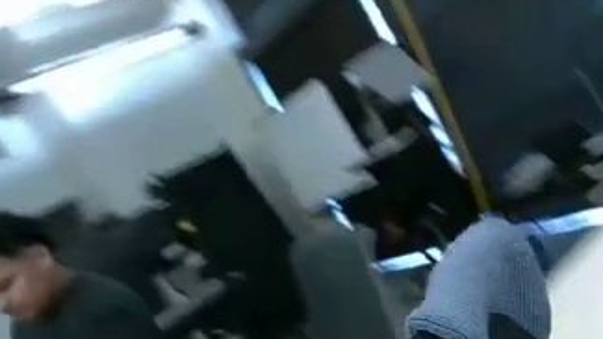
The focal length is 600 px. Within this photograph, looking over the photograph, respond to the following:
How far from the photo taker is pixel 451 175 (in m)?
3.313

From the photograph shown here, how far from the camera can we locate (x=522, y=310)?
10.0cm

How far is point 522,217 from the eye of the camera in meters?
2.781

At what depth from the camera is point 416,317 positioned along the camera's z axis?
0.093m

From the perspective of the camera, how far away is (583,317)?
23.80 inches

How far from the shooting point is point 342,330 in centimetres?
169.8
